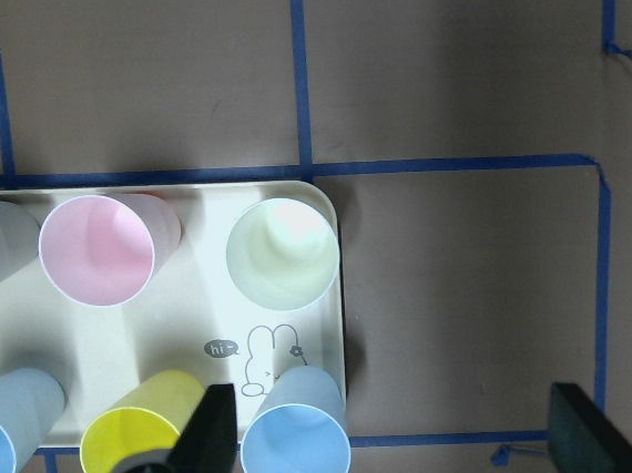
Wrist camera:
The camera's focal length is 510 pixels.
Prompt: For a grab at the centre of this view, which way should the robot correct to get the yellow cup @ (109, 433), left or right?
Response: left

Prompt: In a horizontally flipped copy of this photo, is the pale blue cup @ (296, 434) to the right or left of the yellow cup @ (109, 433)?
Response: left

Prompt: If the tray @ (193, 324) were slid sideways to the farther side edge of the photo, which edge would it reach, right or left?
Response: right

Prompt: In a left-to-right mirrored copy of this picture, which half holds the part of the tray @ (193, 324): left or right?
Response: right

